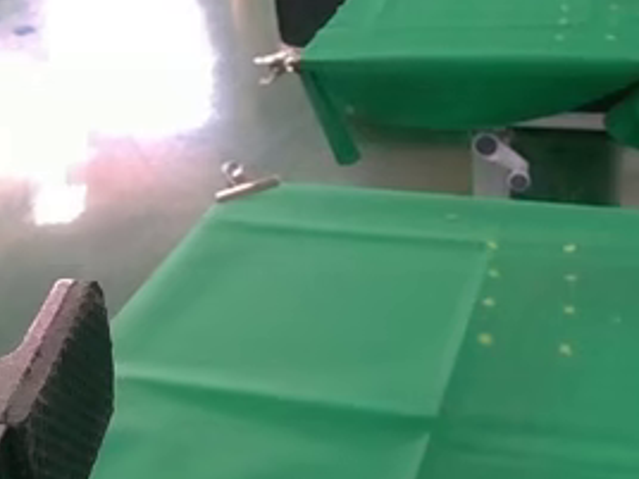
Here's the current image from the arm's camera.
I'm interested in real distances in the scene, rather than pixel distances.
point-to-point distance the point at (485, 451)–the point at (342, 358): 16.5 cm.
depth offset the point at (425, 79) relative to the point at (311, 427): 90.3 cm.
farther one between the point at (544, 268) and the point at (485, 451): The point at (544, 268).
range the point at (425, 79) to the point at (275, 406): 98.9 cm.
